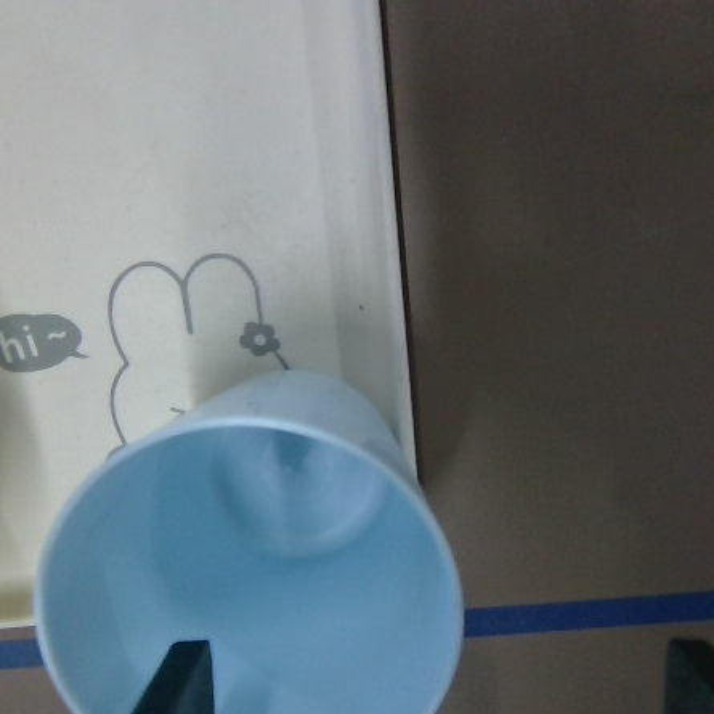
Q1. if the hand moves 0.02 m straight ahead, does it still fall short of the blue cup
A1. Yep

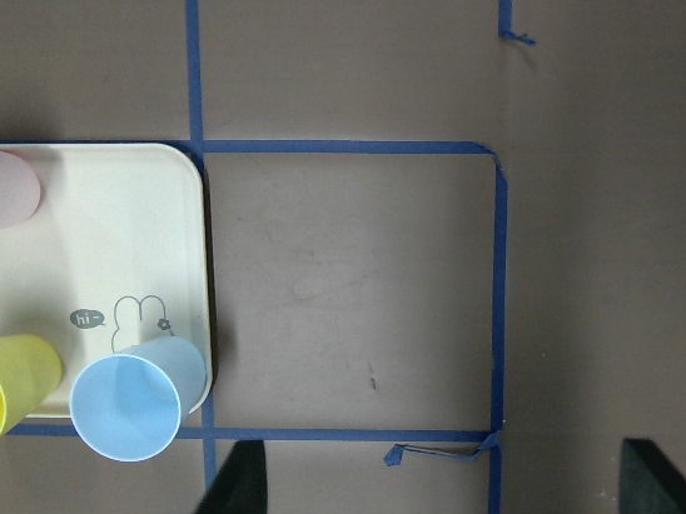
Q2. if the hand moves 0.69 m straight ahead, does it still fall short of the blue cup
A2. Nope

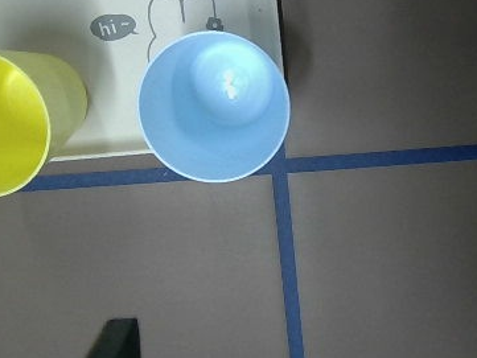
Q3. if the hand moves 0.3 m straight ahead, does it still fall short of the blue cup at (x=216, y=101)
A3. Nope

